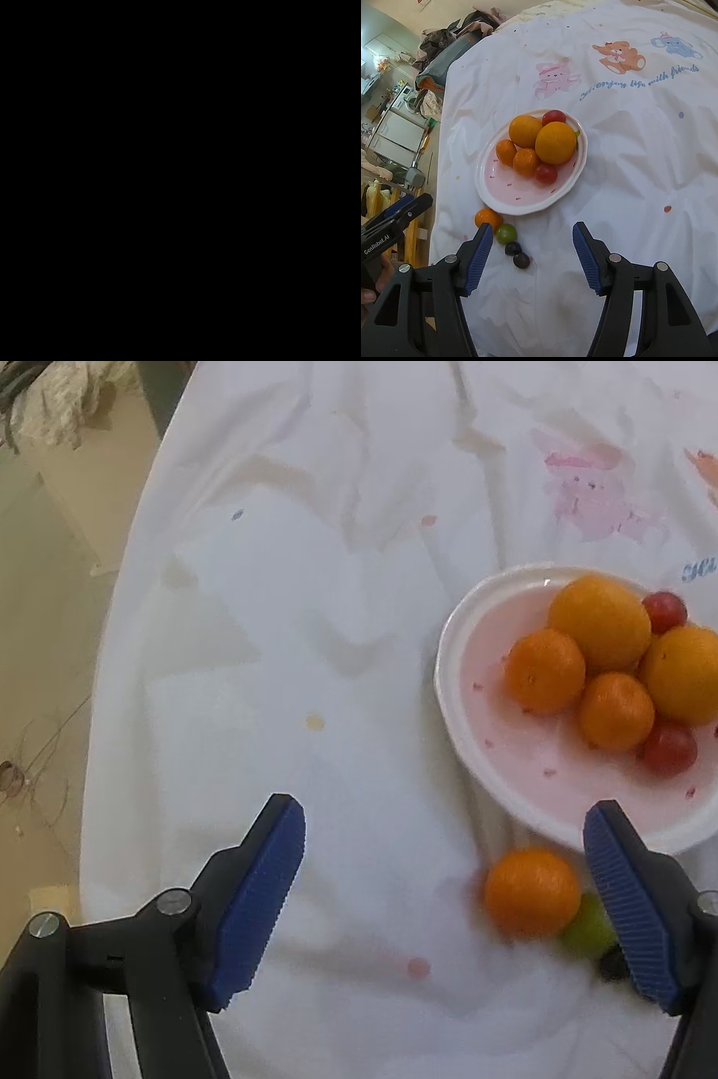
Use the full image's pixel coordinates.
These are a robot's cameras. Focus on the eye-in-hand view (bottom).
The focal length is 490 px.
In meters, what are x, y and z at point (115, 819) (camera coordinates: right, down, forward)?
(-0.148, 0.061, 0.263)

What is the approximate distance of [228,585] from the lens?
0.953 ft

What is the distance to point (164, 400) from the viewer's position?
1.256 ft

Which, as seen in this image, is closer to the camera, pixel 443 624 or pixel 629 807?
pixel 629 807

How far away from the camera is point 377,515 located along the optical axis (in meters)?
0.327

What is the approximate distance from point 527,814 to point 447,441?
323mm

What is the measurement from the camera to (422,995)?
190 millimetres

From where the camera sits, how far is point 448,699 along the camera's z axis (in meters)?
0.242

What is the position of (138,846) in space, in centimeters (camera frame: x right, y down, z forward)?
(-12.4, 7.1, 24.6)

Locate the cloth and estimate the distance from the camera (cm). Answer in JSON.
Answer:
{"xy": [361, 506], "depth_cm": 33.3}

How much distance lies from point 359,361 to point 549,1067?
2.024 feet

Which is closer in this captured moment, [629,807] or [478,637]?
[629,807]

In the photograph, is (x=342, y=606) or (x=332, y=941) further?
(x=342, y=606)

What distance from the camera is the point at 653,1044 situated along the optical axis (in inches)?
6.37

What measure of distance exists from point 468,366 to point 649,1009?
1.896 ft

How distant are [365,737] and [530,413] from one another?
1.233 feet

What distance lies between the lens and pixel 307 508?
330mm

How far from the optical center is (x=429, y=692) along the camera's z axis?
257mm

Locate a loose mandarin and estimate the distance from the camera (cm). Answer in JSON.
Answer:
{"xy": [531, 890], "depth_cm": 18.7}

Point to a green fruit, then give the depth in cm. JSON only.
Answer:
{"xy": [586, 932], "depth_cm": 18.8}
